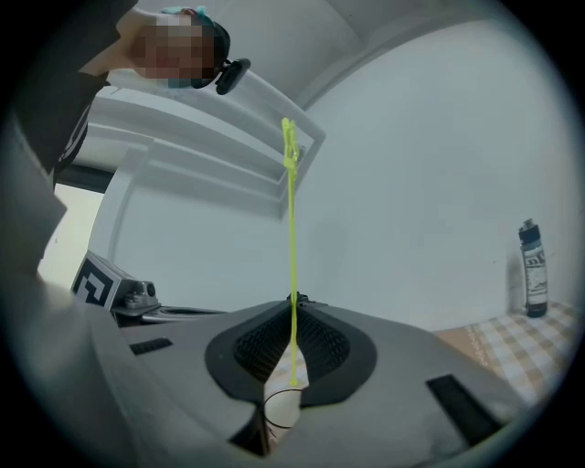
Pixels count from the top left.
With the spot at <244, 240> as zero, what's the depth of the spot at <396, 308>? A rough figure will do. -380 mm
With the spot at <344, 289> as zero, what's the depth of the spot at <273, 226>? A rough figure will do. 385 mm
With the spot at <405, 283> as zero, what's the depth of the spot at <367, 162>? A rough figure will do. 173 mm
